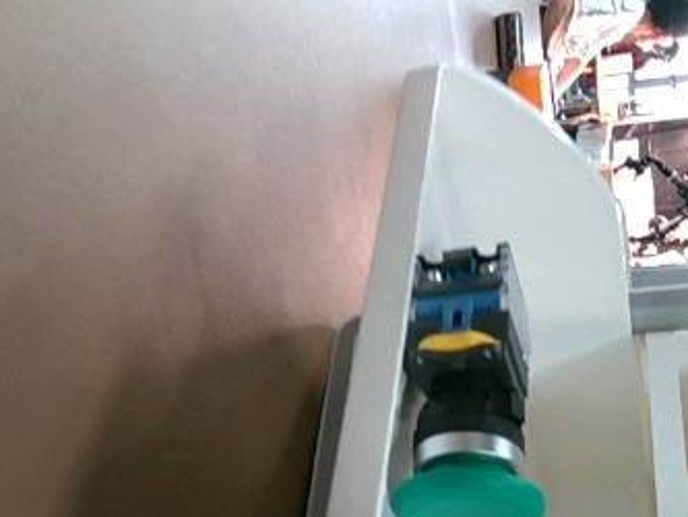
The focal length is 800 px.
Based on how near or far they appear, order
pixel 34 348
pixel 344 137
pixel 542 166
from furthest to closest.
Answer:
1. pixel 344 137
2. pixel 542 166
3. pixel 34 348

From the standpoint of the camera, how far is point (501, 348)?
0.254 meters

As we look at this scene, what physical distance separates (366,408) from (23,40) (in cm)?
13.1

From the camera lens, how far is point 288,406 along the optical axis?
338 mm

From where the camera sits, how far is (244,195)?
0.315 meters

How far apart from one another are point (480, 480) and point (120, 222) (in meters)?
0.137

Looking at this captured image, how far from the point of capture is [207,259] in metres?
0.283

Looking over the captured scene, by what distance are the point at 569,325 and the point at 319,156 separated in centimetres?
14.2

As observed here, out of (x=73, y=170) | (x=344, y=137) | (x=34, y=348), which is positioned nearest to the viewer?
(x=34, y=348)

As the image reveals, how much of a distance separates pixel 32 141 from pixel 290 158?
0.535 feet

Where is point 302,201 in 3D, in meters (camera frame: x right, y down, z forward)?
(-0.019, -0.026, 0.369)

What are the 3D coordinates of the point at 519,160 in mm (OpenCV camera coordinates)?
(73, -40, 335)

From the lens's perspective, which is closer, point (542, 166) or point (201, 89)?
point (201, 89)

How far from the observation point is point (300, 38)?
0.380 metres

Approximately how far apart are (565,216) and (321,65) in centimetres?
14.2

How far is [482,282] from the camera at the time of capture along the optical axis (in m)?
0.269

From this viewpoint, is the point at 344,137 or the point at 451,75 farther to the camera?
the point at 344,137

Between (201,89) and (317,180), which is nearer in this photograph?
(201,89)

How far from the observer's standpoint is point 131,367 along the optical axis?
235 mm

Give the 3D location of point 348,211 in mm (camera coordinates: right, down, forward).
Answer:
(2, -24, 427)

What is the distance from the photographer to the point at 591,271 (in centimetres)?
35.3

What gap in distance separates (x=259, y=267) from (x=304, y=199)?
0.192 feet

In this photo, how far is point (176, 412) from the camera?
0.840 feet
